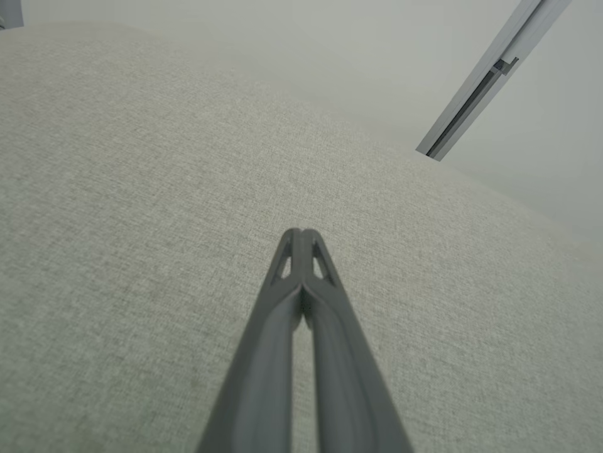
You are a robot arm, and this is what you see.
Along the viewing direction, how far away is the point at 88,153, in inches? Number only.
7.5
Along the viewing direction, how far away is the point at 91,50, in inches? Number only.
11.6
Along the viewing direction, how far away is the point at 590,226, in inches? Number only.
28.9
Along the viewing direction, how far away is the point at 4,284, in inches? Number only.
5.1
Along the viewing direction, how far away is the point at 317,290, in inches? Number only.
3.1
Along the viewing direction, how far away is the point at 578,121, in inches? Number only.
23.7
